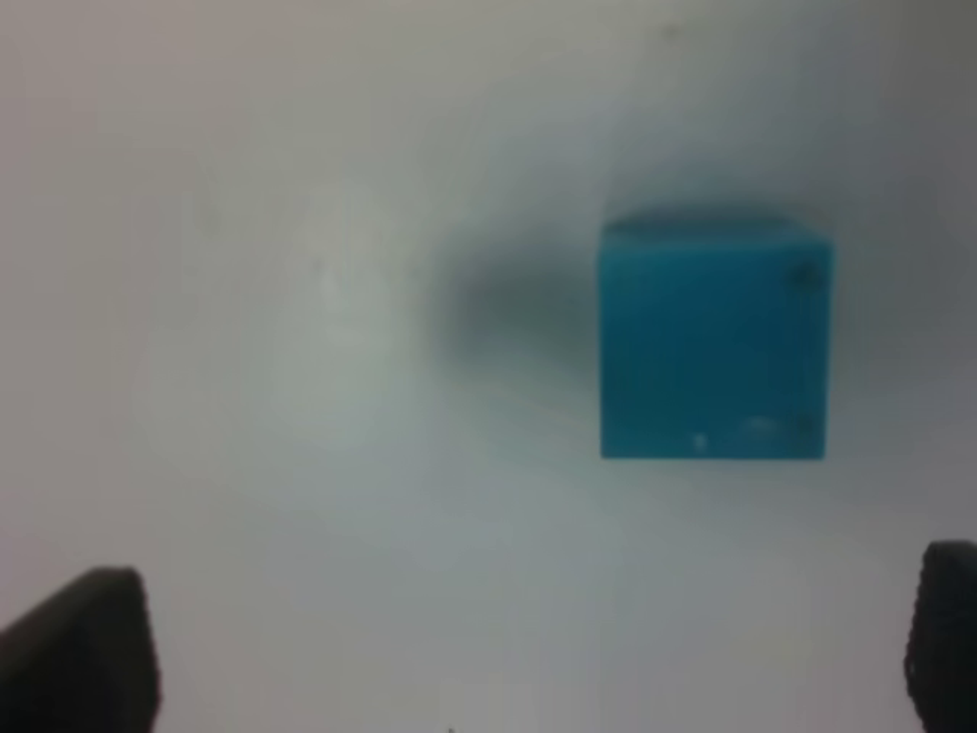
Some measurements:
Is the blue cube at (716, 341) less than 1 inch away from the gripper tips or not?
no
